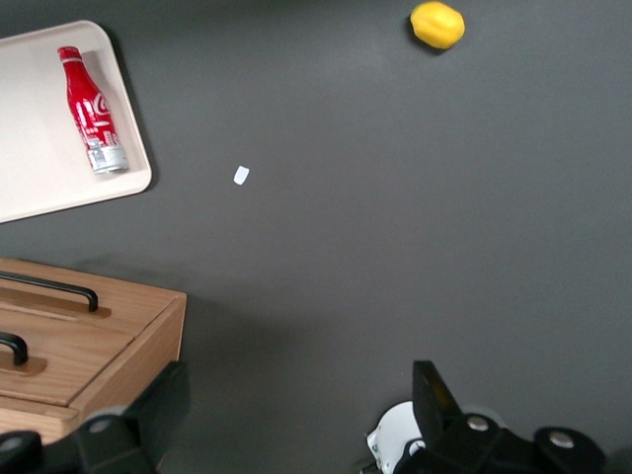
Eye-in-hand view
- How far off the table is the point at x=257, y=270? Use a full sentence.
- The point at x=257, y=270 is 0.0 cm above the table.
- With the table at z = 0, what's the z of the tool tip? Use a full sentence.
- The tool tip's height over the table is 51.5 cm.
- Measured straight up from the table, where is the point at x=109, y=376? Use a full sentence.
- The point at x=109, y=376 is 25.4 cm above the table.
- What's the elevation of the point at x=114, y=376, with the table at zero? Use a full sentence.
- The point at x=114, y=376 is 24.6 cm above the table.
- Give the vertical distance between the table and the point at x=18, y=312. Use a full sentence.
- Measured up from the table, the point at x=18, y=312 is at 16.3 cm.
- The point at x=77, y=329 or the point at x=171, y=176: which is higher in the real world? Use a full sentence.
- The one that's higher is the point at x=77, y=329.
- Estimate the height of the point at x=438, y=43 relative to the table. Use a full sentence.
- Relative to the table, the height of the point at x=438, y=43 is 1.9 cm.
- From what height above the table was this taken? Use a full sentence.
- The camera is 65.3 cm above the table.
